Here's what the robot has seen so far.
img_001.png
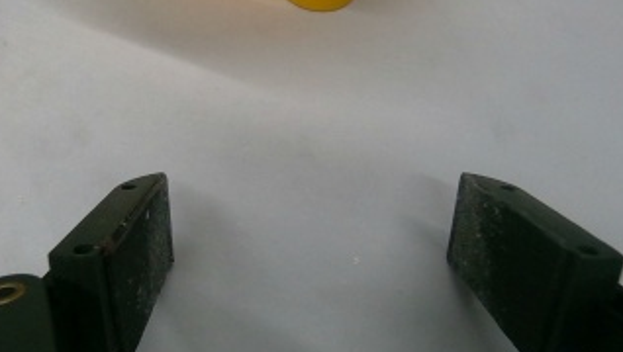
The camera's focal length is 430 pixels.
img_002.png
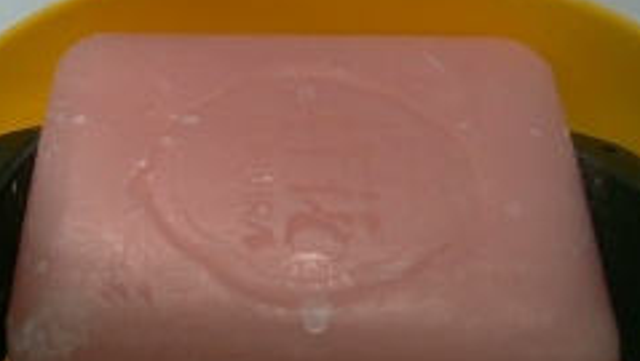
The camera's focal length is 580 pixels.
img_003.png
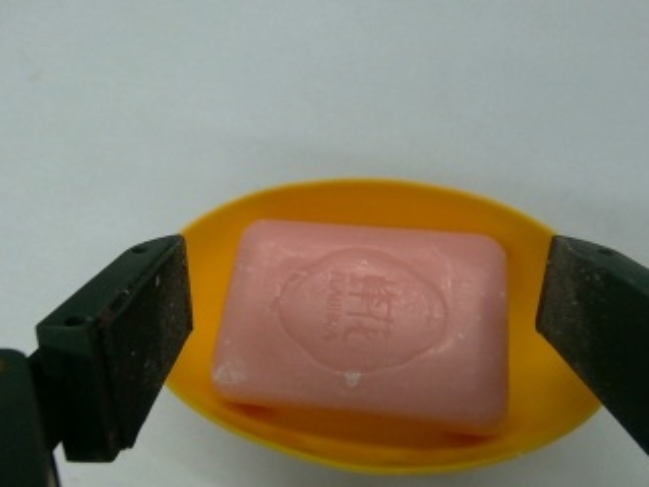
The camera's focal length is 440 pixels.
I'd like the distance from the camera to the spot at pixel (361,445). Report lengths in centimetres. 11.2 cm or so.
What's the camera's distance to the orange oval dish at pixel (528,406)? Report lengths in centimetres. It's roughly 11.0 cm from the lens.
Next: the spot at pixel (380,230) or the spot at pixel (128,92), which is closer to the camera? The spot at pixel (380,230) sits closer.
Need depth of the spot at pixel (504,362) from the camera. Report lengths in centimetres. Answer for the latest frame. 10.9 cm, roughly.
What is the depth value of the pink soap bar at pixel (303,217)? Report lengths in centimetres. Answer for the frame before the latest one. 7.2 cm, roughly.
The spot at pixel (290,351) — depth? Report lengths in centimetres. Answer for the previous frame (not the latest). Depth: 6.8 cm.
